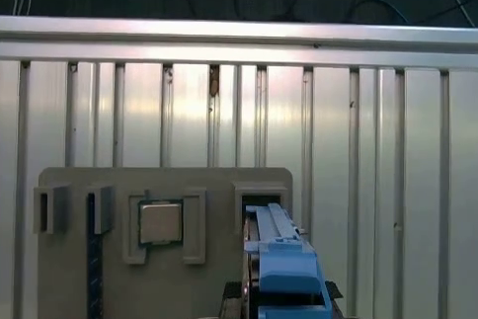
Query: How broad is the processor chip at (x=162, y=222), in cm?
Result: My estimate is 3.2 cm.
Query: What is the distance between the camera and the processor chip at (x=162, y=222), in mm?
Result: Roughly 311 mm.
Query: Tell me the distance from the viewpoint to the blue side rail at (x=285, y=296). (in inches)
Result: 4.7 in from the camera.
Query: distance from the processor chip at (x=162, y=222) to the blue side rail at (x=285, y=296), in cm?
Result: About 20.9 cm, straight-line.
